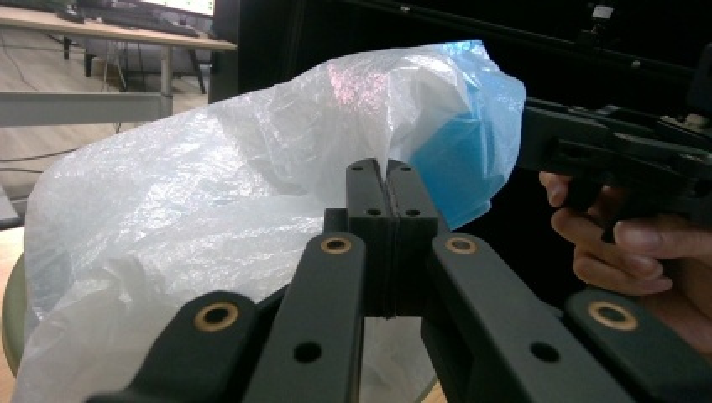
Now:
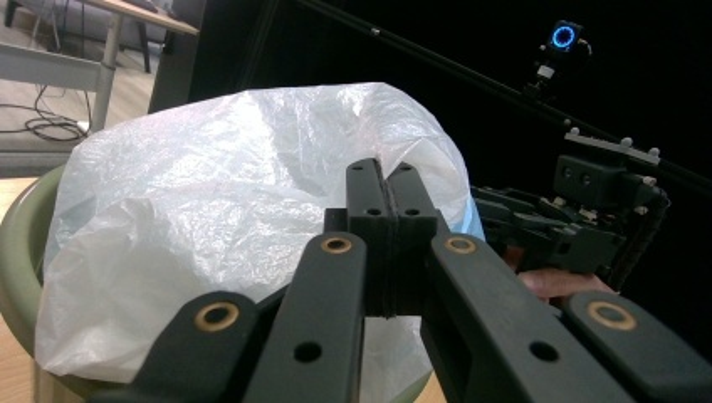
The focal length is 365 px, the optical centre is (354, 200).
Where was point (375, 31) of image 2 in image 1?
[404, 8]
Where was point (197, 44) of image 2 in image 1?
[237, 58]
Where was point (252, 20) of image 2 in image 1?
[284, 25]
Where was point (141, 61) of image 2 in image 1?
[197, 84]
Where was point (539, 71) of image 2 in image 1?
[595, 13]
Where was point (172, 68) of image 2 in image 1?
[220, 84]
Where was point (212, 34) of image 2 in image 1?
[250, 43]
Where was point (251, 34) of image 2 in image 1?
[284, 38]
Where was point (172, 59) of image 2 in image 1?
[219, 77]
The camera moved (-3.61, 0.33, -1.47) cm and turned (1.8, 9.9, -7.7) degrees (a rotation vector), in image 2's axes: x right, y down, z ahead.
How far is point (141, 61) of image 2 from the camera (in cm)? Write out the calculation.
In image 1: (197, 84)
Lens distortion: small
Corrected for the turn = (197, 84) rotated by (-1.8, -9.9, 7.7) degrees = (136, 60)
Parallax in x = 136 - 141 = -5 px, too small to triangulate
Estimated depth ≈ 354.0 cm
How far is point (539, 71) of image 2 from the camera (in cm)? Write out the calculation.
In image 1: (595, 13)
Lens distortion: small
Corrected for the turn = (595, 13) rotated by (-1.8, -9.9, 7.7) degrees = (530, 70)
Parallax in x = 530 - 539 = -9 px, too small to triangulate
Estimated depth ≈ 108.8 cm
